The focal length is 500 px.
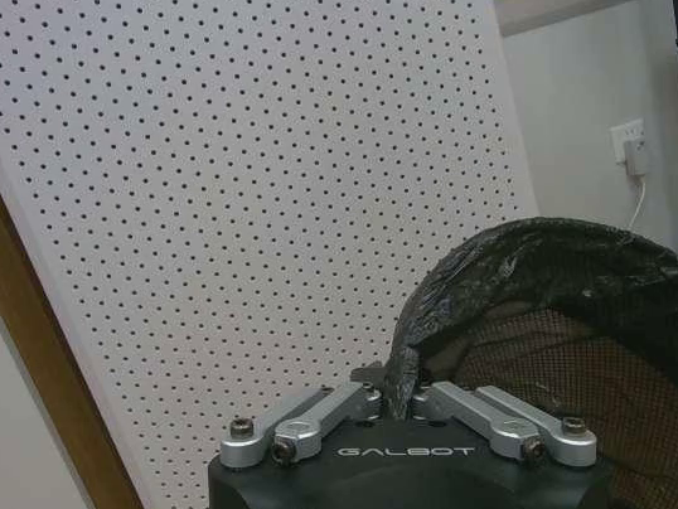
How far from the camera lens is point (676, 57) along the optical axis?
1.105m

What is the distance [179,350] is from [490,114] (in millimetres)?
426

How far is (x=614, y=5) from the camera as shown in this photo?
3.508ft

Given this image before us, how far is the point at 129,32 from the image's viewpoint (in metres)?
0.486

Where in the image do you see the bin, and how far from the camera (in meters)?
(590, 319), 0.274 meters

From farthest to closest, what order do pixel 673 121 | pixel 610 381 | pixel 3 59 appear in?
pixel 673 121 → pixel 3 59 → pixel 610 381

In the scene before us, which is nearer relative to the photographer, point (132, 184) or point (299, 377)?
point (132, 184)

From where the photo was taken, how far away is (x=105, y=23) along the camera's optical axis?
1.582 feet

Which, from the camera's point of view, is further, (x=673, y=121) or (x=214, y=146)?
(x=673, y=121)

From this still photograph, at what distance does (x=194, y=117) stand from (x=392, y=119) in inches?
7.97

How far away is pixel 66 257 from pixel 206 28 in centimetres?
26.7

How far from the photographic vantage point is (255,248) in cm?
53.3

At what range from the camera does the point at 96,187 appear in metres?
0.504

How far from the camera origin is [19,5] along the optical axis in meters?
0.472

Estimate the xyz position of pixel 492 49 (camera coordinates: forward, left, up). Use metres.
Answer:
(0.533, -0.166, 0.222)

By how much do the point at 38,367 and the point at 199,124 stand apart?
0.338 metres

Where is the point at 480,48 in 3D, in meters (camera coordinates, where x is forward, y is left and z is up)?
(0.530, -0.153, 0.222)

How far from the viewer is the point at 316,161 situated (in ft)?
1.731
